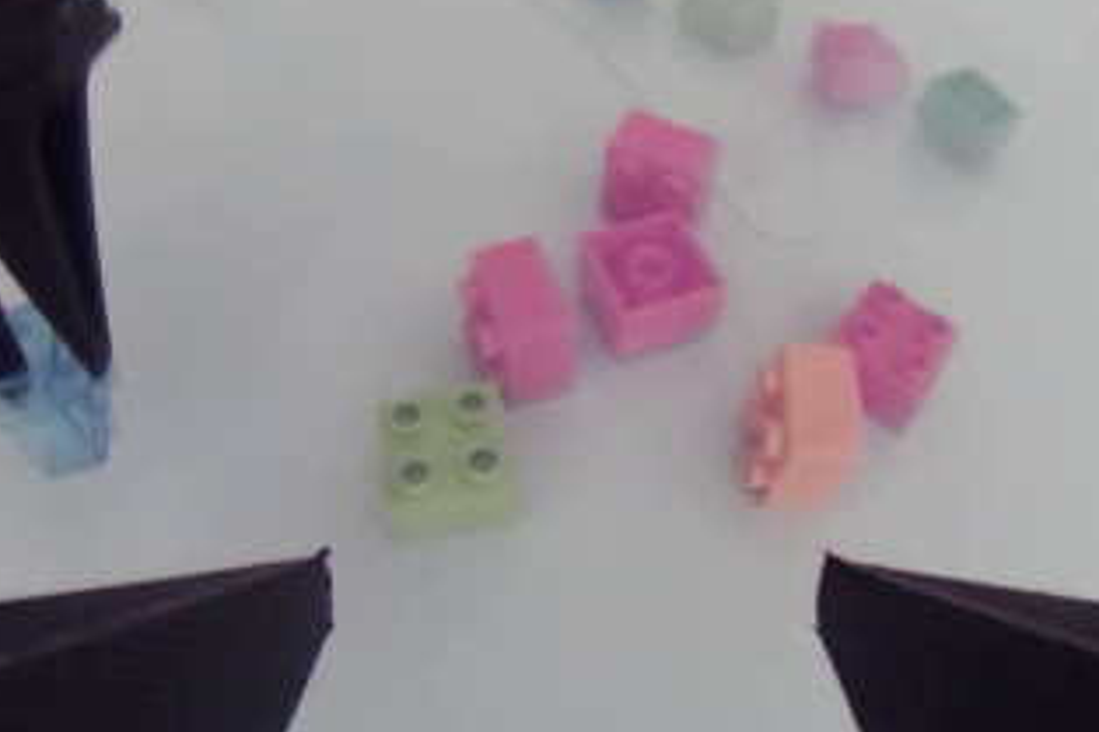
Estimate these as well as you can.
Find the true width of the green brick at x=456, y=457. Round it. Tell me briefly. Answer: Looks like 3 centimetres.
